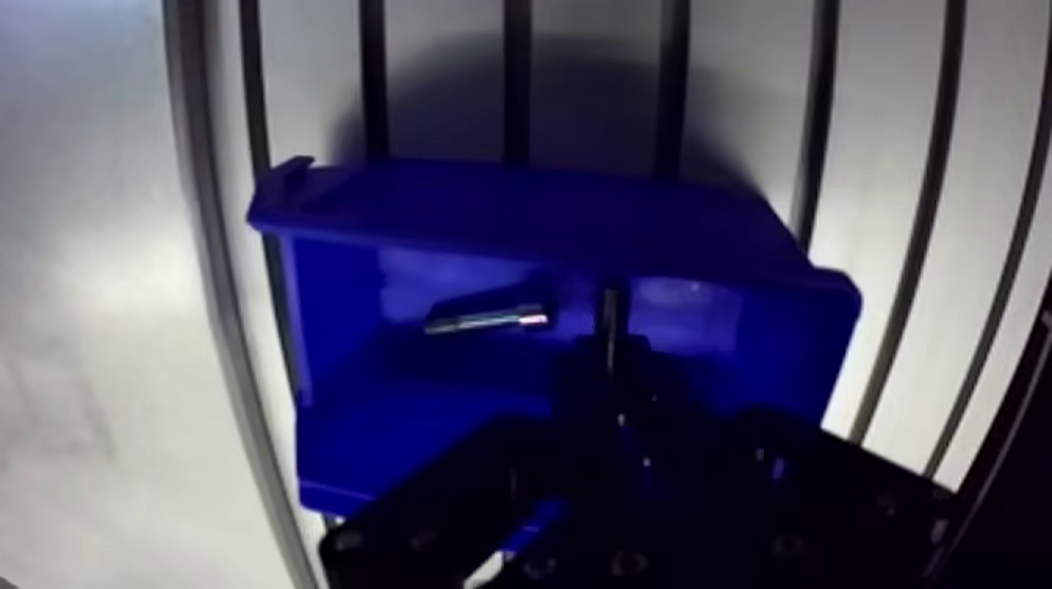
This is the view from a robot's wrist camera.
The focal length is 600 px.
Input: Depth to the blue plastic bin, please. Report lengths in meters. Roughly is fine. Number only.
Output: 0.12
